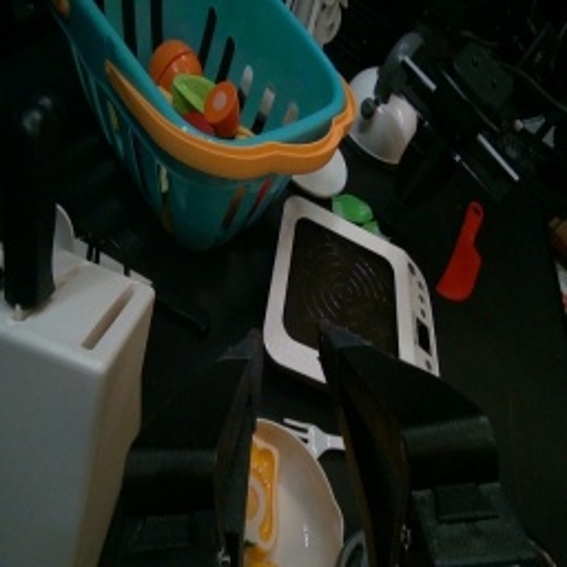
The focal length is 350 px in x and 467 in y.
Which is farther from the spot the photo was taken from, the spot at pixel (184, 488) or the white bowl at (300, 510)?
Answer: the white bowl at (300, 510)
how far away is the spot at pixel (71, 523) from the camera in this shot
Use cm. Roughly is fine.
Answer: around 14 centimeters
camera to the spot at pixel (118, 291) distance pls
Use cm. Roughly is fine.
Answer: around 15 centimeters
Can you tell me whether the spot at pixel (548, 390) or the spot at pixel (262, 36) is closer to the camera?
Answer: the spot at pixel (262, 36)
Depth estimate for the spot at pixel (222, 266), please. Use cm. Roughly is fine.
Answer: around 31 centimeters
